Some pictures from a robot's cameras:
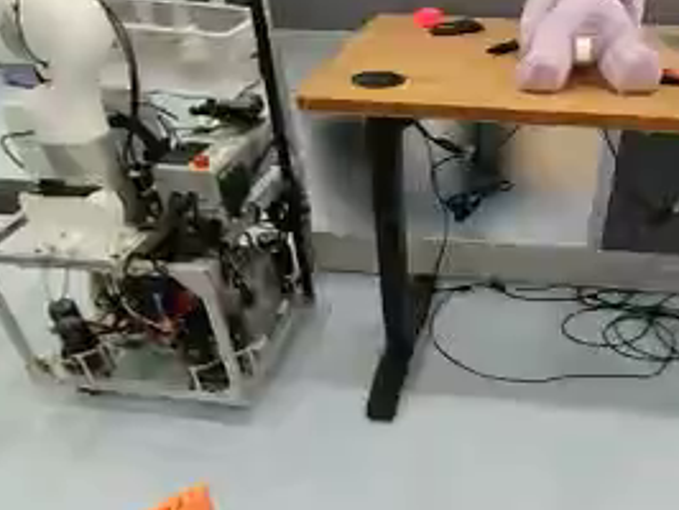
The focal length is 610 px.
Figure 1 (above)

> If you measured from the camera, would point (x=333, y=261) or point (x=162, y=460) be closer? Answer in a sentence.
From the camera's viewpoint, the closer of point (x=333, y=261) and point (x=162, y=460) is point (x=162, y=460).
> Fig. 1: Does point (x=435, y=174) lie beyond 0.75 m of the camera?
yes
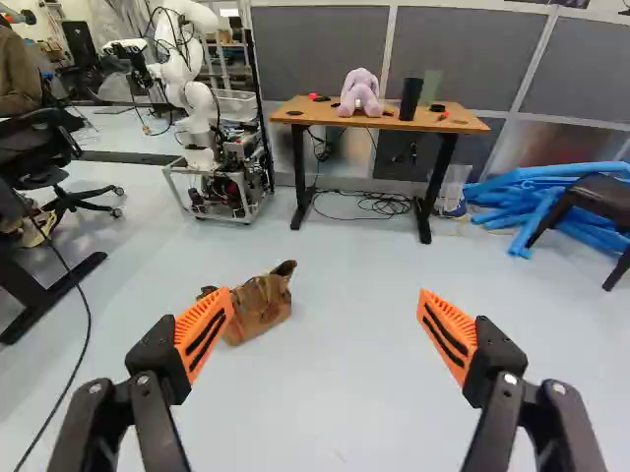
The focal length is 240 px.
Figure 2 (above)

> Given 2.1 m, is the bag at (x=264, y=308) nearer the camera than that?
yes
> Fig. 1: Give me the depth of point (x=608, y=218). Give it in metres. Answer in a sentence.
Point (x=608, y=218) sits 1.62 m from the camera.
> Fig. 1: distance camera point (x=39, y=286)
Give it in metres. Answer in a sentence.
The depth at point (x=39, y=286) is 2.03 m.
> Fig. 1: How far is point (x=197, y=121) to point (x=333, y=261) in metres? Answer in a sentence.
The distance separating point (x=197, y=121) and point (x=333, y=261) is roughly 0.61 m.
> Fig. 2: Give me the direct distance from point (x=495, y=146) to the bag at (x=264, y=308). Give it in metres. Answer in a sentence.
Taking depth into account, point (x=495, y=146) and the bag at (x=264, y=308) are 1.92 m apart.
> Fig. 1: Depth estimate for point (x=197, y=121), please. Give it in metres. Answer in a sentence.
The range from the camera to point (x=197, y=121) is 1.48 m.
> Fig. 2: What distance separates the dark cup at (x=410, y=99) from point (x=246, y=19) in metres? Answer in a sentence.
The real-world distance between the dark cup at (x=410, y=99) and point (x=246, y=19) is approximately 1.17 m.
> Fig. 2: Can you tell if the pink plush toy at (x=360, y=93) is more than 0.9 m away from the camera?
yes
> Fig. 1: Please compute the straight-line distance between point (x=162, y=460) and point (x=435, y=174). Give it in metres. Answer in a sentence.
The Euclidean distance from point (x=162, y=460) to point (x=435, y=174) measures 0.97 m.
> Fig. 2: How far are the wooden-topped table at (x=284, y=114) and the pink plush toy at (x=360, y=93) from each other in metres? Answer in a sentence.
The pink plush toy at (x=360, y=93) lies at a distance from the wooden-topped table at (x=284, y=114) of about 0.39 m.
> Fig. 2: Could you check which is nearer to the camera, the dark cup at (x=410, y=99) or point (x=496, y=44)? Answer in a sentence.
Looking at the dark cup at (x=410, y=99) and point (x=496, y=44), the camera sits closer to the dark cup at (x=410, y=99).
